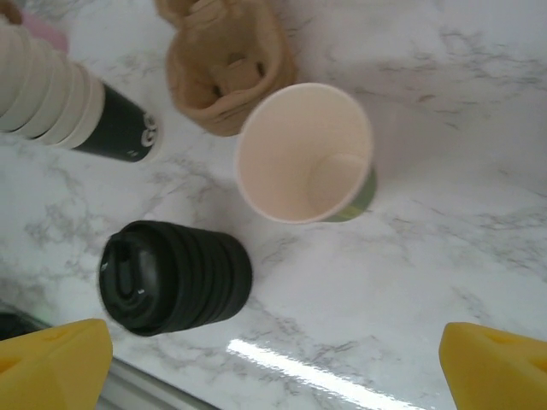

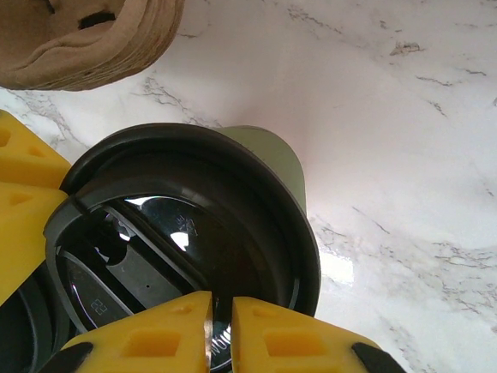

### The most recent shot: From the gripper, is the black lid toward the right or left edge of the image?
Left.

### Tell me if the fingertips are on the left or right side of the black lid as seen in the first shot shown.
Right.

